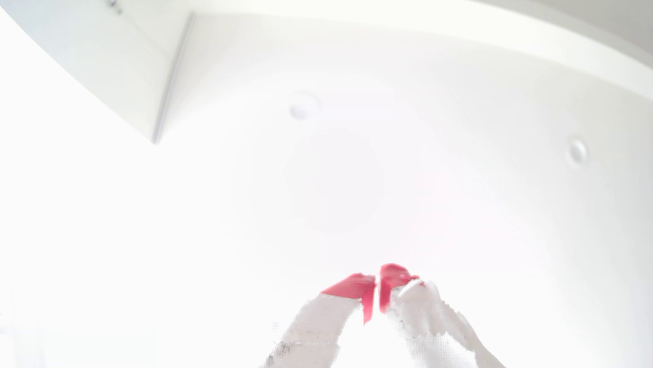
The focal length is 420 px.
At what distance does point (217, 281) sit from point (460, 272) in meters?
0.157

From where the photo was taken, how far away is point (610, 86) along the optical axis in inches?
10.92

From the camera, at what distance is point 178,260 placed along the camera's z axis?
10.13 inches

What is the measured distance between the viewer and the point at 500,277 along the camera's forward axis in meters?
0.260

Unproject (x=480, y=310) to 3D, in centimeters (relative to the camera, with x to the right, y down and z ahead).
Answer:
(9.2, 7.9, 26.0)

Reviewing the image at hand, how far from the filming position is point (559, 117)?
0.890 ft

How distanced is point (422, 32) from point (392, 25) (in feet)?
0.074

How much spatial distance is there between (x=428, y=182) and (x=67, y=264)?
27.2 centimetres

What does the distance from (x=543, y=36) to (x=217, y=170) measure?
0.818 ft

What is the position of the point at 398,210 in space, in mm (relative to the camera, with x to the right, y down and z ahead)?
(35, 11, 260)

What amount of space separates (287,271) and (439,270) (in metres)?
0.096

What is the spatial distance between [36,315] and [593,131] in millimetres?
487

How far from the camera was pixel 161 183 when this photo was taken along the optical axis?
26.5 centimetres

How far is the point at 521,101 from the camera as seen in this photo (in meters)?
0.271

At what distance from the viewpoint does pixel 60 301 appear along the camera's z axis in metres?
0.245

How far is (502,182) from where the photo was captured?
265 millimetres

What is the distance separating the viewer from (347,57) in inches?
10.76

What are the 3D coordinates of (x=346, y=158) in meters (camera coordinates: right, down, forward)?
(0.002, -0.021, 0.262)
